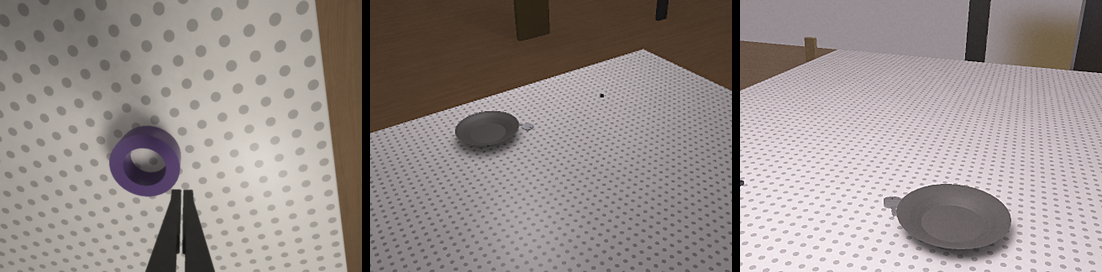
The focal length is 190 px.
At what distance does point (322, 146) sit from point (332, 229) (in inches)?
3.60

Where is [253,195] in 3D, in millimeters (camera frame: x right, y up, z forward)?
(64, -52, 169)

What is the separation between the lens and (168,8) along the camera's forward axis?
0.119 metres

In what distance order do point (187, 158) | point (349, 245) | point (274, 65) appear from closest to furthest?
point (274, 65)
point (187, 158)
point (349, 245)

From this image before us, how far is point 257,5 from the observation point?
11.6 cm

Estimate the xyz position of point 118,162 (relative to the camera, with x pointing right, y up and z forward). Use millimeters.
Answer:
(-46, -19, 140)

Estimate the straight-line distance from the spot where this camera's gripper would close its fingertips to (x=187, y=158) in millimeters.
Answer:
50

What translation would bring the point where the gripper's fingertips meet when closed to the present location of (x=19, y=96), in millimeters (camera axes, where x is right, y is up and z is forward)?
(-123, 66, 33)

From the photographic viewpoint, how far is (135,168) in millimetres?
159

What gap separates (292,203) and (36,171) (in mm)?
230

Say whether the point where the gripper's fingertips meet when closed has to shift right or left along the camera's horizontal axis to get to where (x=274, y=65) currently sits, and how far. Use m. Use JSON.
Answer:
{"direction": "right", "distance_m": 0.063}

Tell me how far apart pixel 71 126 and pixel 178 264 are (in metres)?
0.180

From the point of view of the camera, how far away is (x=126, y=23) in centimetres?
12.3

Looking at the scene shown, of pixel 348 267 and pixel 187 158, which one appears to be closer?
pixel 187 158

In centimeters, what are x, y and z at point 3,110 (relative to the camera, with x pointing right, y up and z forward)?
(-13.9, 2.0, 14.9)

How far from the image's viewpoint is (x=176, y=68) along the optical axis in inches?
5.19

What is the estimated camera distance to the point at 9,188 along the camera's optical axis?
0.586 feet

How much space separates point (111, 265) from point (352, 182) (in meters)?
1.317

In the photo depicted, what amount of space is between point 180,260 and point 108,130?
158mm

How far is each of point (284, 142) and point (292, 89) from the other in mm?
40

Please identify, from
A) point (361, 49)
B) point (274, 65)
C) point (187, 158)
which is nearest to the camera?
point (274, 65)

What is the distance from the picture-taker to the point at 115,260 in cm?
21.0

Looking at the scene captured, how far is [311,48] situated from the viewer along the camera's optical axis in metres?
0.124

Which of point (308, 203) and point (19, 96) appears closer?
point (19, 96)

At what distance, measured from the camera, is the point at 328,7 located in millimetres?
753

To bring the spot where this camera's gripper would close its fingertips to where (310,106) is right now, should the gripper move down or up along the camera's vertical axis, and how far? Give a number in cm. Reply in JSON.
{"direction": "up", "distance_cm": 5.7}

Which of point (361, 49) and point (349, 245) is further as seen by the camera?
point (349, 245)
